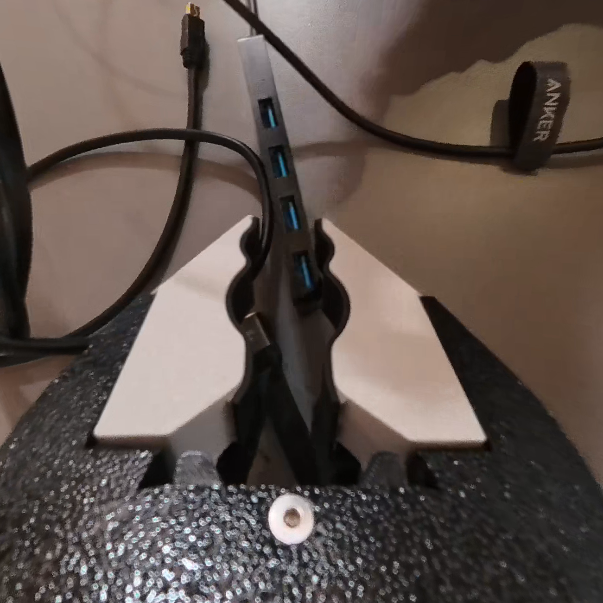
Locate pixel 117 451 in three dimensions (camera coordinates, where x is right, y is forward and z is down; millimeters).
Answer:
(-31, 64, 24)

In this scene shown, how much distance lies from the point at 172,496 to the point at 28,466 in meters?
0.026

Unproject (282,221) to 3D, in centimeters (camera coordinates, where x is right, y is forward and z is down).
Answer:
(-0.8, 14.4, -3.2)

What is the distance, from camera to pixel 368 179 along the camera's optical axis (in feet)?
0.508

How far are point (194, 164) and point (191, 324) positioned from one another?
10.5 centimetres

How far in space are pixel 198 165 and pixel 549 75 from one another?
14.3cm

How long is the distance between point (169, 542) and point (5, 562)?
2.2cm

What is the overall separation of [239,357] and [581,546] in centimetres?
6.0

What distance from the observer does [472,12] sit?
0.523 ft

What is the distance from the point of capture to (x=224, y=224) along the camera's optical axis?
0.519 ft

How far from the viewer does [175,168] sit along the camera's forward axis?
0.163 metres

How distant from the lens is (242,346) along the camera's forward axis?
0.267 ft

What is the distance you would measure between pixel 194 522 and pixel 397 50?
18.9cm

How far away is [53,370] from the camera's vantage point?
0.156 m

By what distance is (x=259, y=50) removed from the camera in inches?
5.94

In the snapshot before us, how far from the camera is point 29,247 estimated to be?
0.086m

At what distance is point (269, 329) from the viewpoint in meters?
0.148

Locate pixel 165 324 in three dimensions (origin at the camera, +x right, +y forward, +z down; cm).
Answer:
(-3.2, 8.6, 0.5)
